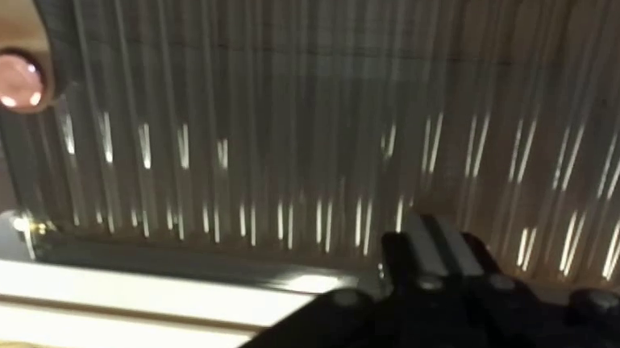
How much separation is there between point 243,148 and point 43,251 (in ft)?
0.265

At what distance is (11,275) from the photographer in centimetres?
19.8

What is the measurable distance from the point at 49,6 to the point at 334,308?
0.339 ft

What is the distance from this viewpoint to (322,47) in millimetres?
154

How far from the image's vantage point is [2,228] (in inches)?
8.19

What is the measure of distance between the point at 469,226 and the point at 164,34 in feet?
0.324

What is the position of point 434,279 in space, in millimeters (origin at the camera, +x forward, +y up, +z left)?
(127, -23, -27)

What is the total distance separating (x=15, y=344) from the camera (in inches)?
10.94

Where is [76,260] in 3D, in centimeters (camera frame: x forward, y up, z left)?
(19.2, -2.8, 7.5)

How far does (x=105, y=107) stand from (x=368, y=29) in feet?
0.253

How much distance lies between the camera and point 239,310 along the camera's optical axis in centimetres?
18.7

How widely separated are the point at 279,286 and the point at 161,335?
49 millimetres

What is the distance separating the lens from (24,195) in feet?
0.614

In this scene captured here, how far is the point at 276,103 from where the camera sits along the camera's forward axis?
0.530 ft

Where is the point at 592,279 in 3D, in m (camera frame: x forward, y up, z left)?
(0.165, -0.030, -0.080)

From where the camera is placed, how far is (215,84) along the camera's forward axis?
161mm

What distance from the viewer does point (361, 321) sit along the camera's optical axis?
11.5 centimetres

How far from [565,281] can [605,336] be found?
0.058m
